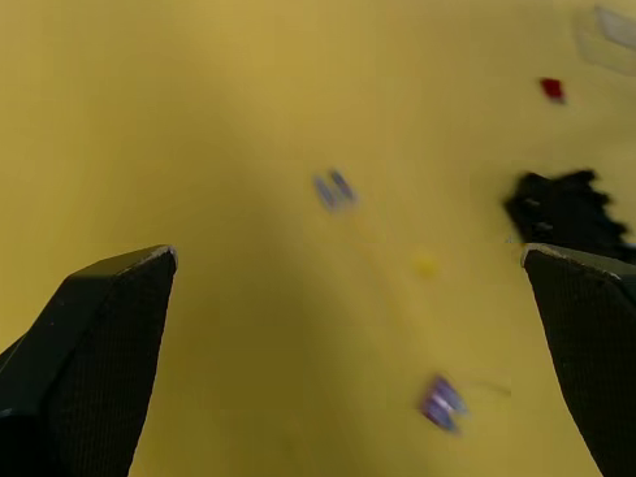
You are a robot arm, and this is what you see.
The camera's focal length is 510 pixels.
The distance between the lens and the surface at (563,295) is 3.6 in.
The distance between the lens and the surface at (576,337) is 3.4 in.
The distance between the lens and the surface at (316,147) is 10.1 in.
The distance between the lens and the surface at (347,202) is 9.8 in.
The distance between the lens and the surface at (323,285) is 8.9 in.
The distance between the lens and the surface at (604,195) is 10.7 in.
